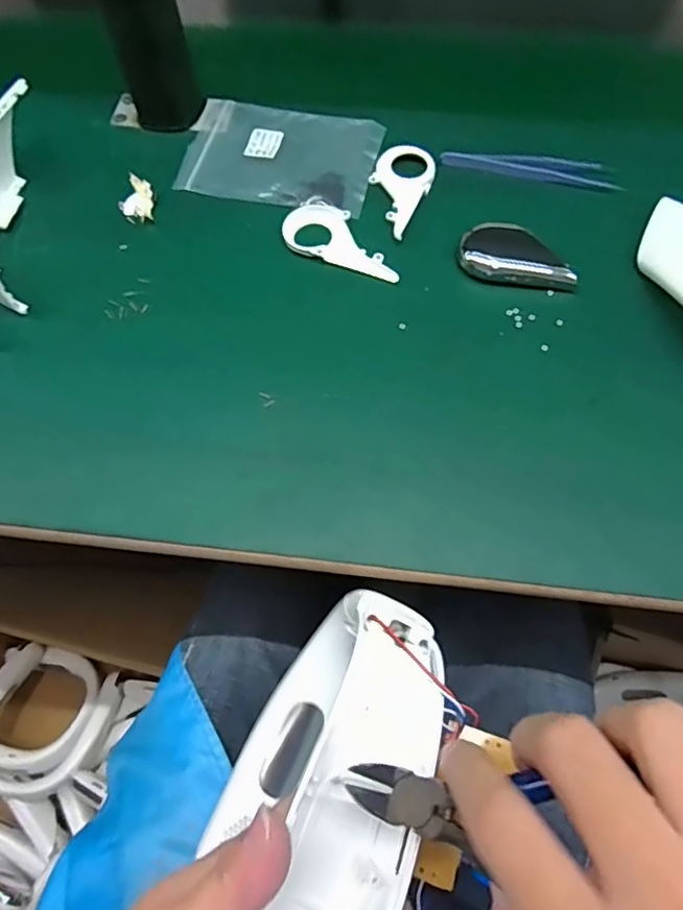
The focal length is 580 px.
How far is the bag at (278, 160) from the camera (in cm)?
46.8
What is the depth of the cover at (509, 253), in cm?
40.7
